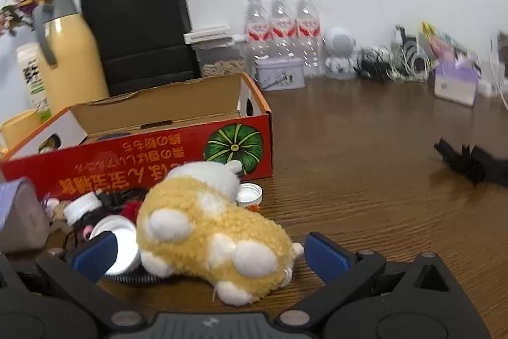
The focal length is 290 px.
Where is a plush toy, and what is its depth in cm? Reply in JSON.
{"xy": [193, 227], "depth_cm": 15.7}
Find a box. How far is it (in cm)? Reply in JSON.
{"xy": [133, 137], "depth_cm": 26.8}
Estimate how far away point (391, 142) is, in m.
0.322
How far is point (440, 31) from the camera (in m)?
0.571
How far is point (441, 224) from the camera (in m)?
0.185
